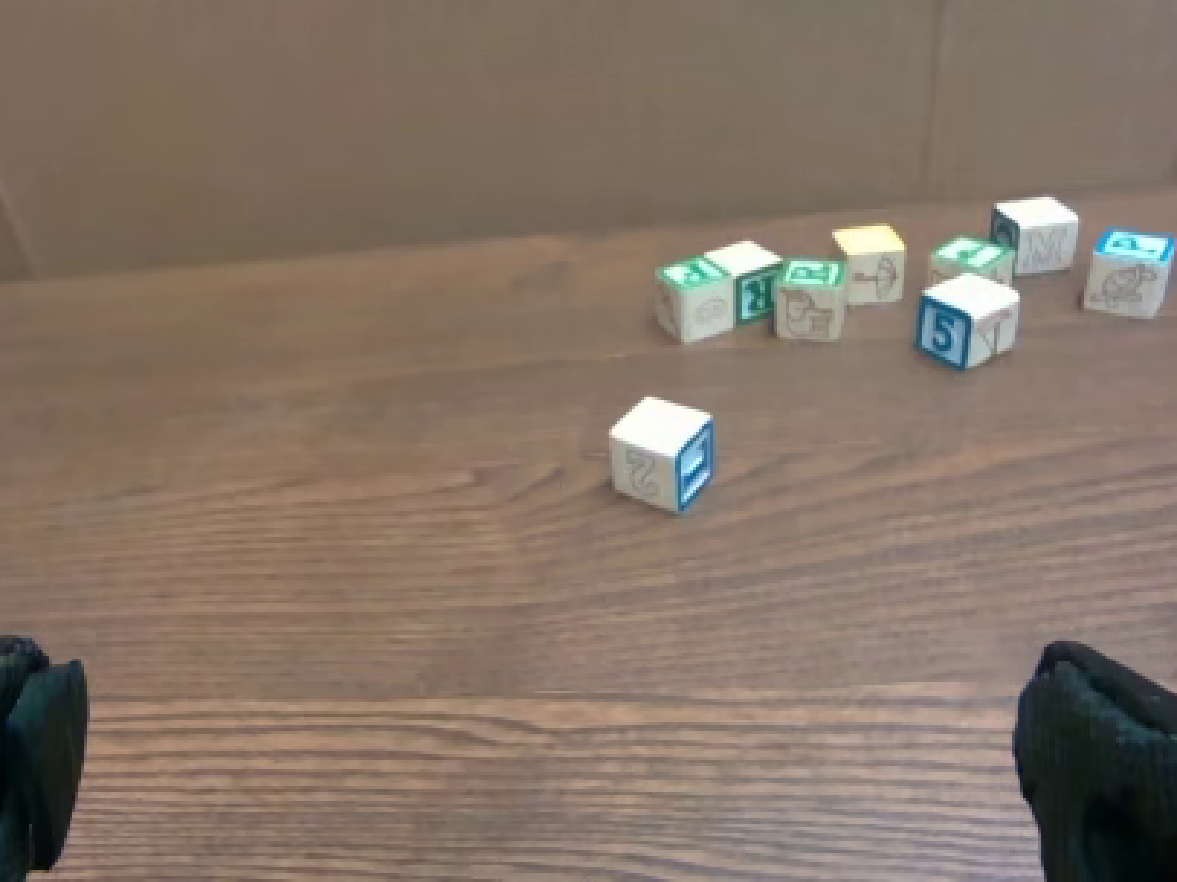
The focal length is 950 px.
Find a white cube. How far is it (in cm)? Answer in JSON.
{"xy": [665, 456], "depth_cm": 35.3}
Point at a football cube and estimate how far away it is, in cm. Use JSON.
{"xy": [966, 306], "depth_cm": 41.1}
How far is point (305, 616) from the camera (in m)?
0.343
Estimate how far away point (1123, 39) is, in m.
0.527
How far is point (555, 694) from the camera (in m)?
0.298
